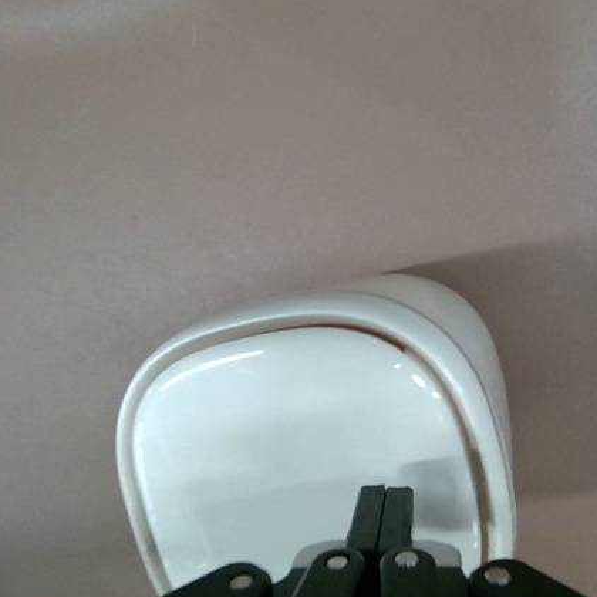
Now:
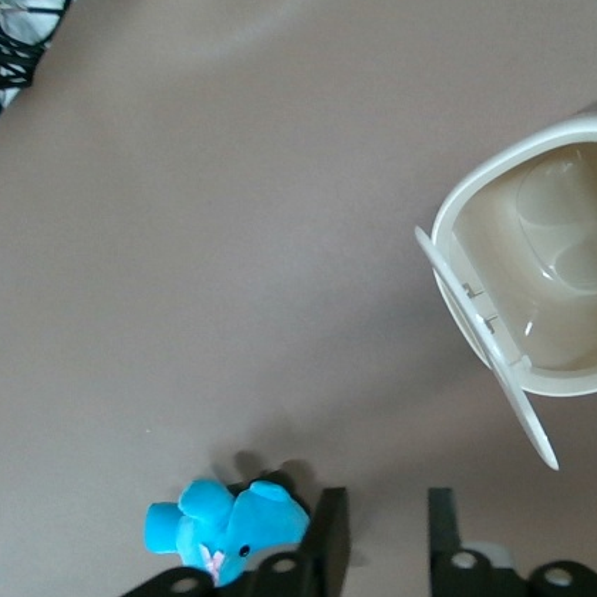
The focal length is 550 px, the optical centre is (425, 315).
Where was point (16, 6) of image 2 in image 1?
out of view
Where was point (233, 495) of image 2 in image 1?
out of view
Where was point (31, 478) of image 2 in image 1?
out of view
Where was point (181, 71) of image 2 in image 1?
out of view
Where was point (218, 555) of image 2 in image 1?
out of view
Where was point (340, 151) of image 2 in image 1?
[100, 221]
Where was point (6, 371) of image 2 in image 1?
out of view
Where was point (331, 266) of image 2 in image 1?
[50, 360]
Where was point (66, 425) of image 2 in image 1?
out of view
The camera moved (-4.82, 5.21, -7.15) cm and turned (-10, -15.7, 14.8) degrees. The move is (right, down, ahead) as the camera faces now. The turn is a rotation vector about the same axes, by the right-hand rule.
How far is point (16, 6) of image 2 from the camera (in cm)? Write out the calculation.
In image 1: out of view, so can't triangulate
Depth ≈ 46.5 cm
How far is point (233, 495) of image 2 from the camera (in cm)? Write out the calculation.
In image 1: out of view, so can't triangulate
Depth ≈ 61.9 cm
